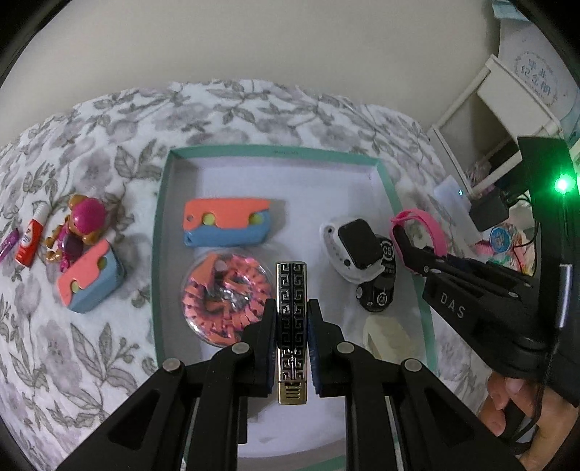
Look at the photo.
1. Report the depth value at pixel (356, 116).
Around 31.3 centimeters
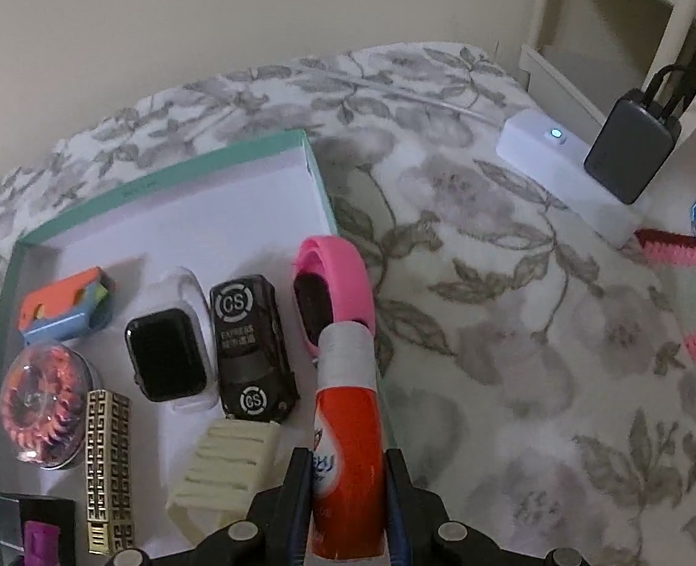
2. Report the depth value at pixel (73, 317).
Around 17.8 centimeters
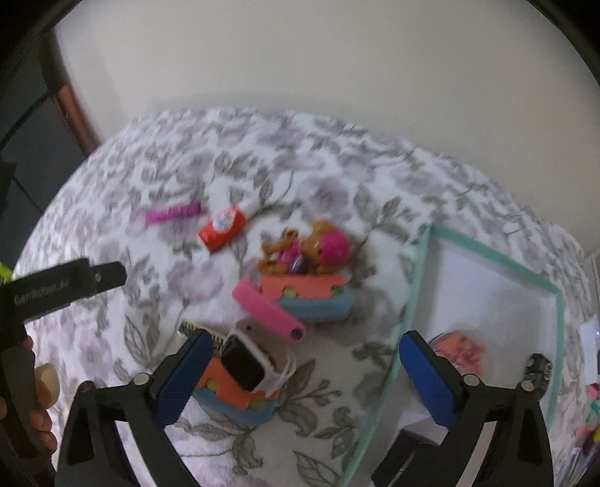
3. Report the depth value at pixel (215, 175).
Around 28.5 centimeters
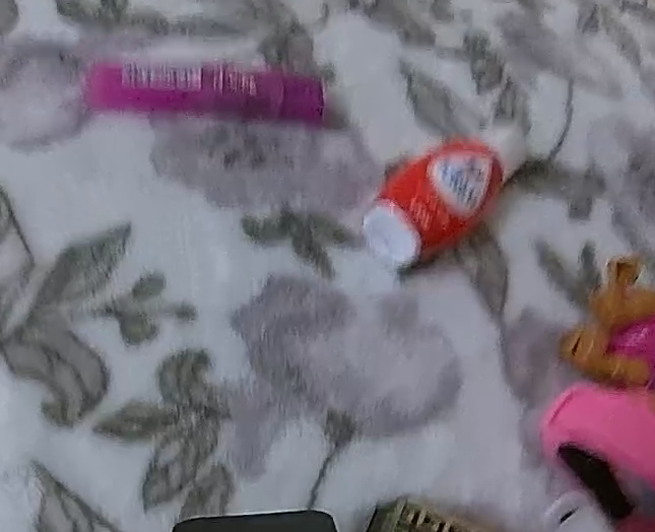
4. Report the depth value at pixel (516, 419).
Around 18.6 centimeters
